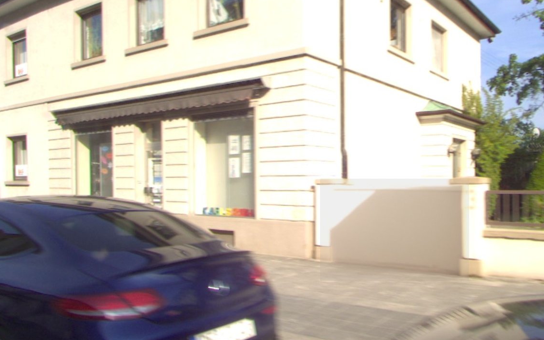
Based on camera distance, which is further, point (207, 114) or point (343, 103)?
point (207, 114)

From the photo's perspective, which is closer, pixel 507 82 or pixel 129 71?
pixel 129 71

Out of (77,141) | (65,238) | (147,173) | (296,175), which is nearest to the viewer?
(65,238)

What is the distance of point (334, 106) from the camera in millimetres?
9551

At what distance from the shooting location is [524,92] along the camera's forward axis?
1711 cm

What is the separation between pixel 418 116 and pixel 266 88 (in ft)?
17.3

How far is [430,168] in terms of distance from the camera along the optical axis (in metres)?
12.7

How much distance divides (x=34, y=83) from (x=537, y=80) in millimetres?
17400

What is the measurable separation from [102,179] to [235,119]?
5271mm

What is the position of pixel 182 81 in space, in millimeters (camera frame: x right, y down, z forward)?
(-1998, -1927, 11223)

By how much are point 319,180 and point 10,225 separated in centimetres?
571

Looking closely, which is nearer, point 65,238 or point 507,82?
point 65,238

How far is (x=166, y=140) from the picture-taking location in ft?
38.1

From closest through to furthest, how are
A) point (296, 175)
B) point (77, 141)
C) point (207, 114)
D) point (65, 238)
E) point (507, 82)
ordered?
1. point (65, 238)
2. point (296, 175)
3. point (207, 114)
4. point (77, 141)
5. point (507, 82)

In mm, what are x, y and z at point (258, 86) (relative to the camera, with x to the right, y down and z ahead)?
(-237, -1565, 9372)

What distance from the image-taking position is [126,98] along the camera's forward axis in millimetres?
12248

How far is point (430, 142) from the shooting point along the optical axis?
12713mm

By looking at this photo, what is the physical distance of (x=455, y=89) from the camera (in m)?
15.1

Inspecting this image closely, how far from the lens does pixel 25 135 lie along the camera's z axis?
1652 centimetres

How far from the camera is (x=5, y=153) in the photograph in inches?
673

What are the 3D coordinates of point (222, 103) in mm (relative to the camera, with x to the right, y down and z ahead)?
(-1016, -1364, 10345)

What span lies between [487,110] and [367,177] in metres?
7.33

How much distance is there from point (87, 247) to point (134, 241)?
0.28 meters
